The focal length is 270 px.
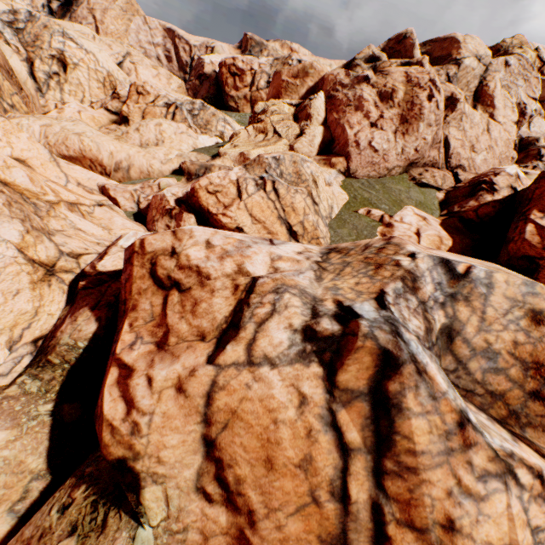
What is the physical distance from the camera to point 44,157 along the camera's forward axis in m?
11.7

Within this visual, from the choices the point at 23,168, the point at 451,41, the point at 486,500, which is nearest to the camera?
the point at 486,500

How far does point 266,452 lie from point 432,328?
3.56 m

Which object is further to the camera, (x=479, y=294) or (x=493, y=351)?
(x=479, y=294)

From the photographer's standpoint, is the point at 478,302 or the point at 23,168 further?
the point at 23,168

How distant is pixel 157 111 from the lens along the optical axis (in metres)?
30.8

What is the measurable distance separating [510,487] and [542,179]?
42.2ft

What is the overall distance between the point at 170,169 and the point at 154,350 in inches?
473

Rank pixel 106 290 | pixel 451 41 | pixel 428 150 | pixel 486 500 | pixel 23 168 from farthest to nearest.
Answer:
1. pixel 451 41
2. pixel 428 150
3. pixel 23 168
4. pixel 106 290
5. pixel 486 500

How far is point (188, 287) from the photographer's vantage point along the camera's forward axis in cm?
583

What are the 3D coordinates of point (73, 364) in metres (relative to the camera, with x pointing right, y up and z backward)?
(-4.92, -2.27, -6.75)

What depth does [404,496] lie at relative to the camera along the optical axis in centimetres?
379

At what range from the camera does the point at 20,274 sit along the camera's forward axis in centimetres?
713

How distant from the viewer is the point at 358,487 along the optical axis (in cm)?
392

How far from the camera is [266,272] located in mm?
5980

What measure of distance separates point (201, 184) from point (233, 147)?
6.36 m

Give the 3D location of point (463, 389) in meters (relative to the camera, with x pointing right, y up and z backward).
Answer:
(3.38, -2.07, -4.82)

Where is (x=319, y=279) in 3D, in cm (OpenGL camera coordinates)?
(100, -15, -576)

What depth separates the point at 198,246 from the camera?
605 cm

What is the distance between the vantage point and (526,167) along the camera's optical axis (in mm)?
17891

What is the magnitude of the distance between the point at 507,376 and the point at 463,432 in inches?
65.0

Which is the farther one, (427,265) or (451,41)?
(451,41)

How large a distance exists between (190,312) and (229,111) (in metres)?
74.6
